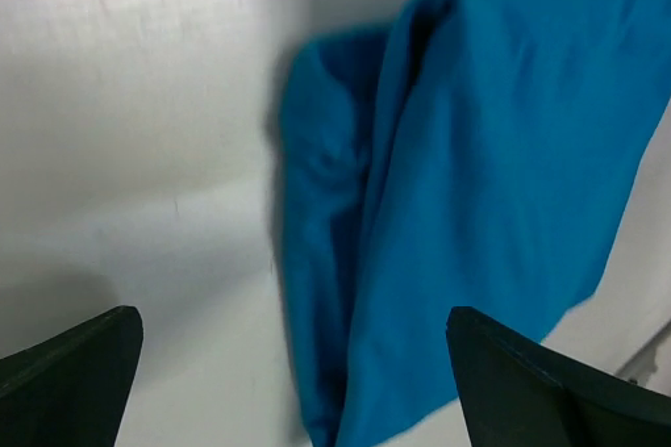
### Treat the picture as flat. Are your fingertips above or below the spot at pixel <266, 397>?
above

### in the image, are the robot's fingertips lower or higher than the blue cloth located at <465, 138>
lower

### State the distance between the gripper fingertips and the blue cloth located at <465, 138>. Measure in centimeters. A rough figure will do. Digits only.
7

